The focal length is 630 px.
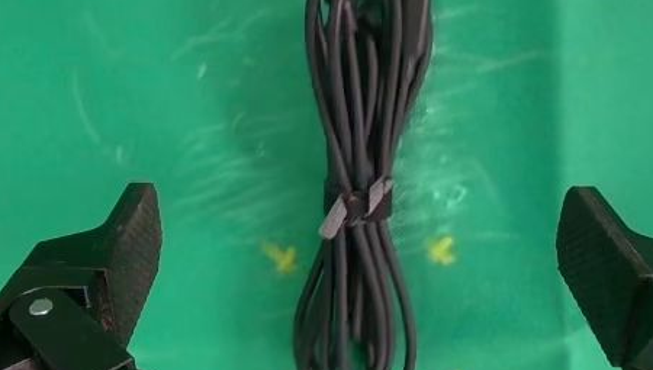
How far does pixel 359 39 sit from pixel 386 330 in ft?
0.37

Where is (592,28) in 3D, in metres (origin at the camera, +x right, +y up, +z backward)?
(0.094, 0.055, -0.220)

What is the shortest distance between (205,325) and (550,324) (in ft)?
0.46

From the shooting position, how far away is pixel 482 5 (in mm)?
222

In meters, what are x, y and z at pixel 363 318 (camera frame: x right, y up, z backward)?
(0.015, -0.052, -0.251)

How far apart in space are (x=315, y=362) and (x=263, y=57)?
0.12m

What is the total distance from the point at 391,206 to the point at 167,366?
0.12m

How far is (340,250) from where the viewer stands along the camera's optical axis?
0.783ft

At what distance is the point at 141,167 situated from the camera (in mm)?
251

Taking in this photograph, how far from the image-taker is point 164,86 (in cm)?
24.1

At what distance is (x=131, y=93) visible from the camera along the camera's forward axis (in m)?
0.24

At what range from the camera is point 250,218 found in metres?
0.25

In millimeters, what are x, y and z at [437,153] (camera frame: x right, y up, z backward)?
(42, 12, -238)

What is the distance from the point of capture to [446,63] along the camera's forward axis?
228 millimetres

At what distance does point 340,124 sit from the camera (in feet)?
0.73

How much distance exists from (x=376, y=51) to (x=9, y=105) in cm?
14.7

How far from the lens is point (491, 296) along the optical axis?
25.2 centimetres

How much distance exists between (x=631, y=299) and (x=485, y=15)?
130mm
